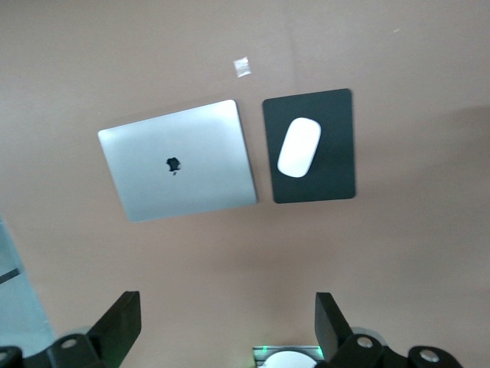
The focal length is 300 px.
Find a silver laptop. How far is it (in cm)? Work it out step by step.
Location: (178, 164)
Edges: (166, 115), (188, 213)
Apparent size = sqrt((188 - 166)^2 + (213 - 115)^2) = 100 px
Actual size: about 20.7 cm
Depth = focal length * actual size / apparent size = 300 * 20.7 / 100 = 62.1 cm
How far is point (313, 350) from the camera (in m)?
0.709
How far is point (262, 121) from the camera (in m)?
0.564
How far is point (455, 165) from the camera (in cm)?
53.0
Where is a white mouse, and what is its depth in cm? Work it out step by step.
Location: (298, 149)
Edges: (289, 175), (308, 118)
Apparent size = sqrt((308 - 289)^2 + (175 - 118)^2) = 60 px
Actual size: about 11.3 cm
Depth = focal length * actual size / apparent size = 300 * 11.3 / 60 = 56.5 cm
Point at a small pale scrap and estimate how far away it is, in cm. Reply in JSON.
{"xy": [242, 67], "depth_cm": 53.9}
